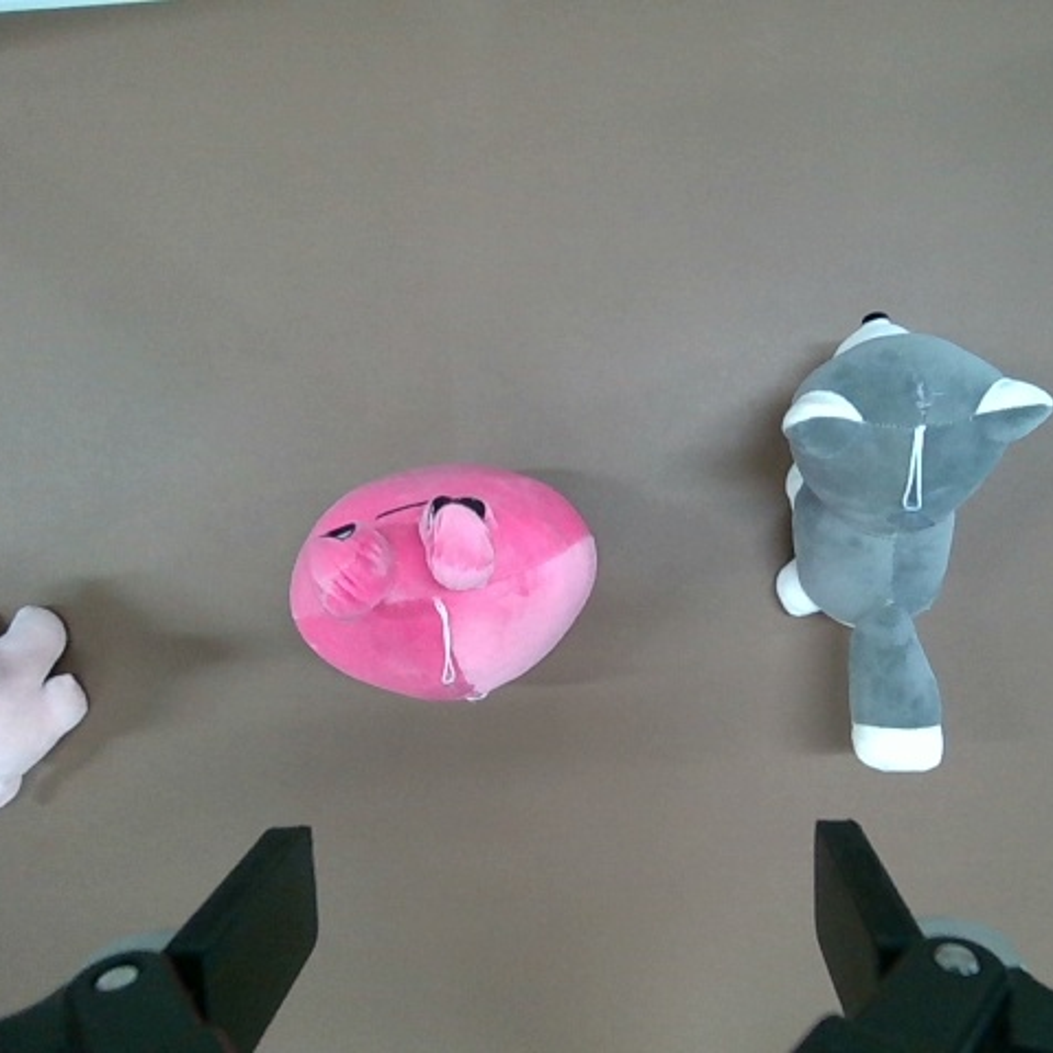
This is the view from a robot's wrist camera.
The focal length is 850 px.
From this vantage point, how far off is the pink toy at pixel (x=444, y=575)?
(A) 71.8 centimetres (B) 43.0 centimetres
(B)
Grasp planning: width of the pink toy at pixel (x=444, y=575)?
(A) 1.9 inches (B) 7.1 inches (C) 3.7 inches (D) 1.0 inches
(B)
